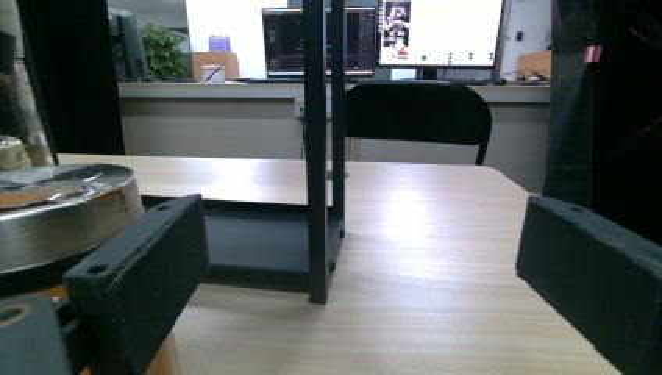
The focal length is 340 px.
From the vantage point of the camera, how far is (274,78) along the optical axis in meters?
1.954

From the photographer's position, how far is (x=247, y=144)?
5.709ft

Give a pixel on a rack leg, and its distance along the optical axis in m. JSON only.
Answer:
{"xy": [320, 147], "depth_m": 0.179}

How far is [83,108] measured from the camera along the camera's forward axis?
1362mm

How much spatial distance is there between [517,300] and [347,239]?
0.144m

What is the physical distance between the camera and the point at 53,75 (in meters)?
1.299

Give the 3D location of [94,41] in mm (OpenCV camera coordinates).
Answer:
(-918, -571, 1318)

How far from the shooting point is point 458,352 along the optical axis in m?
0.182

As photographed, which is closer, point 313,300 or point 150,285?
point 150,285

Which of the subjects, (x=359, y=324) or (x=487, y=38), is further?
(x=487, y=38)

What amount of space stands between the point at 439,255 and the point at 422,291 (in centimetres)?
6.4

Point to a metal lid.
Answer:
(63, 211)

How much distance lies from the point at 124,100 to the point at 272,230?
1.791 m

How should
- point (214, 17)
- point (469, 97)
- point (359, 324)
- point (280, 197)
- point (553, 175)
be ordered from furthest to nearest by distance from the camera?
1. point (214, 17)
2. point (553, 175)
3. point (469, 97)
4. point (280, 197)
5. point (359, 324)

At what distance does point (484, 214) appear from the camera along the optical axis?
38.7 centimetres

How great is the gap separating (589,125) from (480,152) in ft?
1.605

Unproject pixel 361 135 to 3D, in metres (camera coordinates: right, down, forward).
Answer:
(0.102, -0.171, 1.110)

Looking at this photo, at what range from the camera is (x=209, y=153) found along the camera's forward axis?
177.1 centimetres

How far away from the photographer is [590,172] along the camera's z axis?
1206mm
